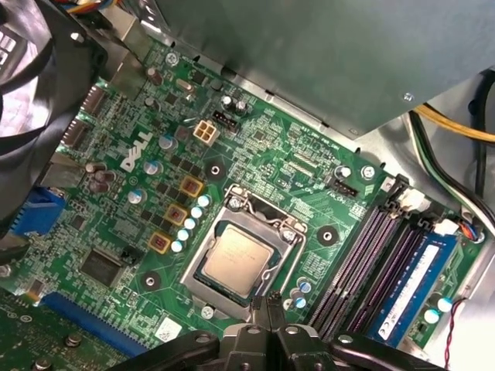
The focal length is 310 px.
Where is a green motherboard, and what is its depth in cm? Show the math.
Location: (164, 160)
Edge pixels: (128, 334), (261, 100)
Size in pixels = √((261 - 128)² + (334 - 100)²) = 269 px
Real size ≈ 15.9 cm
Depth = focal length × real size / size in pixels = 310 × 15.9 / 269 = 18.3 cm
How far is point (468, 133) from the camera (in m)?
0.145
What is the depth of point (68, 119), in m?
0.129
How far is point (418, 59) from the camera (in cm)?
9.0
